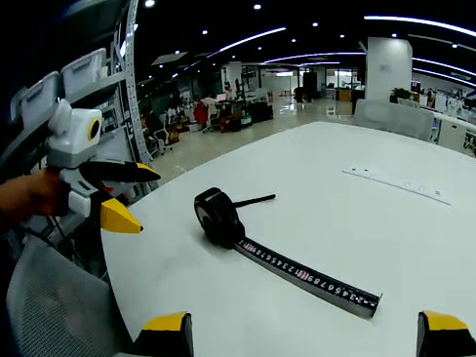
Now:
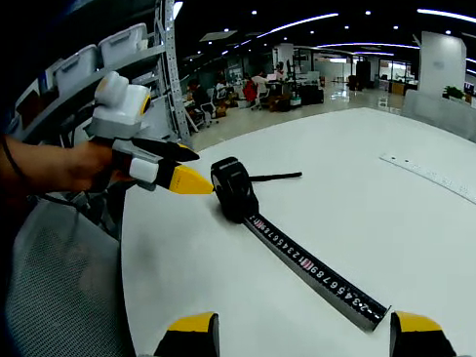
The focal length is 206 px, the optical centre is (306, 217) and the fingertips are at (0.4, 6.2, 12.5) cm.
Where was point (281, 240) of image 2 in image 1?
[274, 258]
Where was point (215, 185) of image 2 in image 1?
[200, 216]
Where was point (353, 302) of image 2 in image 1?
[350, 298]
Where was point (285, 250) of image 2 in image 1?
[280, 266]
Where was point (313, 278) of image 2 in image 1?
[312, 285]
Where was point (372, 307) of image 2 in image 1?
[367, 298]
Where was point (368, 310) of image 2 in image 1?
[364, 301]
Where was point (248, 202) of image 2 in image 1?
[236, 228]
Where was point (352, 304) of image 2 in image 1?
[350, 299]
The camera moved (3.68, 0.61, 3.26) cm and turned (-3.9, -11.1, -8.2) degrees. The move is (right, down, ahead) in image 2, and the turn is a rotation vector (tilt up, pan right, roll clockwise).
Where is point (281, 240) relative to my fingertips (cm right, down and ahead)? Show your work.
In image 1: (274, 258)
Lens distortion: small
Corrected for the turn = (274, 258) rotated by (3.9, 11.1, 8.2) degrees = (310, 241)
Disparity in x = 310 − 281 = 29 px
Pixels from centre = 310 − 306 = 4 px
Depth = (focal length × move right − pixels from centre × move ahead) / disparity = (206 × 3.68 − 4 × 3.26) / 29 = (758.08 − 13.04) / 29 = 745.04 / 29 = 25.7 cm
Right of the camera = (x − centre x) × depth / focal length = (281 − 306) × 25.7 / 206 = -3.1 cm
Down from the camera = (y − centre y) × depth / focal length = (240 − 217) × 25.7 / 206 = 2.9 cm
From the fingertips = (right, down, depth) − fingertips = (-3.1, 2.9, 25.7) − (0.4, 6.2, 12.5) = (-3.5, -3.3, 13.2) cm
Between the fingers? no
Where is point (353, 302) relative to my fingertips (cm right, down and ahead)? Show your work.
In image 1: (350, 298)
Lens distortion: small
Corrected for the turn = (350, 298) rotated by (3.9, 11.1, 8.2) degrees = (380, 295)
Disparity in x = 380 − 353 = 27 px
Pixels from centre = 380 − 306 = 74 px
Depth = (focal length × move right − pixels from centre × move ahead) / disparity = (206 × 3.68 − 74 × 3.26) / 27 = (758.08 − 241.24) / 27 = 516.84 / 27 = 19.1 cm
Right of the camera ≈ 4.7 cm
Down from the camera ≈ 8.6 cm
From the fingertips = (right, down, depth) − fingertips = (4.7, 8.6, 19.1) − (0.4, 6.2, 12.5) = (4.3, 2.4, 6.6) cm
Between the fingers? no
